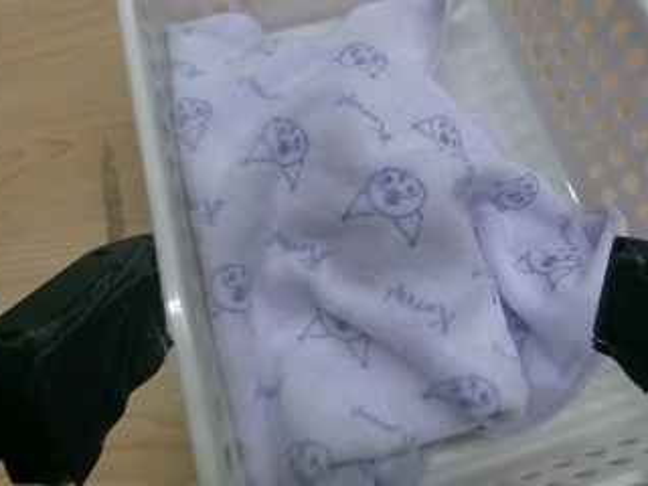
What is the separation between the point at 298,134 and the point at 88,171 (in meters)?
0.137

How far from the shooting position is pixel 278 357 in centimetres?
16.4

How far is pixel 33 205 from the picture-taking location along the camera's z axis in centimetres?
23.5

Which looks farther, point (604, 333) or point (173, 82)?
point (173, 82)

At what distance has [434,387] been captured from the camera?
0.506ft

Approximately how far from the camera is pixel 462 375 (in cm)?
14.8

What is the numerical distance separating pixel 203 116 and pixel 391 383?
128 millimetres

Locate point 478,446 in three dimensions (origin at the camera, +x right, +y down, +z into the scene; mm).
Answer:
(71, 93, 199)

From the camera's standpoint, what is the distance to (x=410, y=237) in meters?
0.154

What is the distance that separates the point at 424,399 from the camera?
0.521ft

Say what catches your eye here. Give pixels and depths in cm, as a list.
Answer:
- white basket (175,294): 13.4 cm
- lilac cloth (361,252): 15.9 cm

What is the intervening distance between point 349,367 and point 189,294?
0.063 meters

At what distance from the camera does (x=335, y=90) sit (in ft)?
0.570

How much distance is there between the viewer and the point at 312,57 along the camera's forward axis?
0.192 metres

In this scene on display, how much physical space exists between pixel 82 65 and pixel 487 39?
24.5 cm

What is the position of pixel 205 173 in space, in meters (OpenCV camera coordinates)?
(-0.045, -0.026, 0.167)

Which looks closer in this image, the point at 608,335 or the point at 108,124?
the point at 608,335

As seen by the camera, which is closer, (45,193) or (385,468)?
(385,468)
